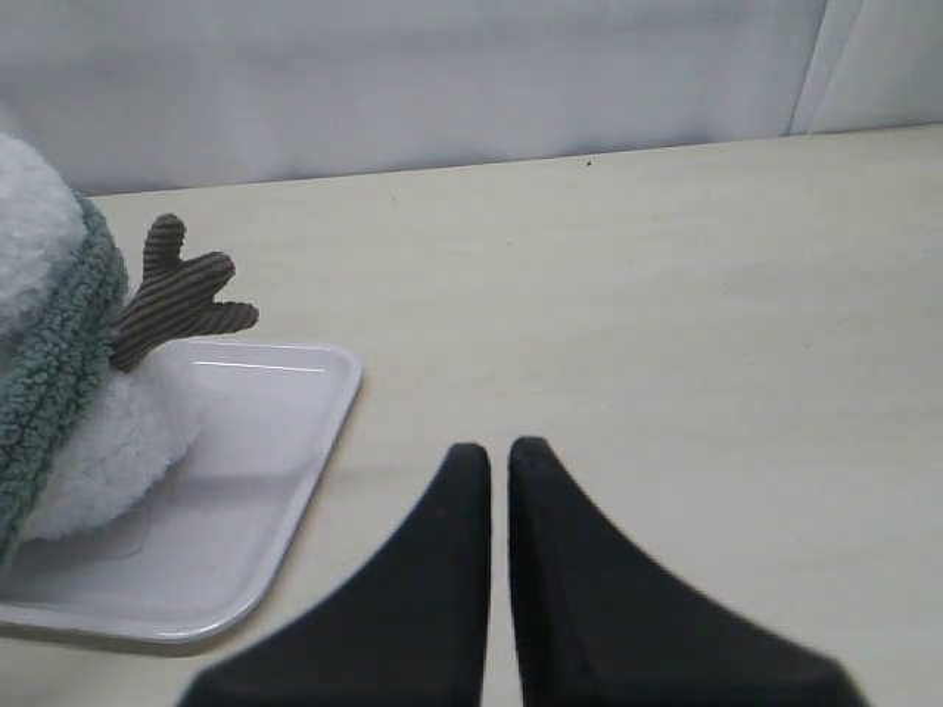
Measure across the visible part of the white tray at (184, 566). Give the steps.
Physical size ~ 20.0 cm
Opposite edges: (90, 633), (329, 347)
Size in pixels = sqrt((329 - 90)**2 + (633 - 347)**2) = 373 px
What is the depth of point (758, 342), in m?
0.442
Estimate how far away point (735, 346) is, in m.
0.439
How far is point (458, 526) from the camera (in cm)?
8.7
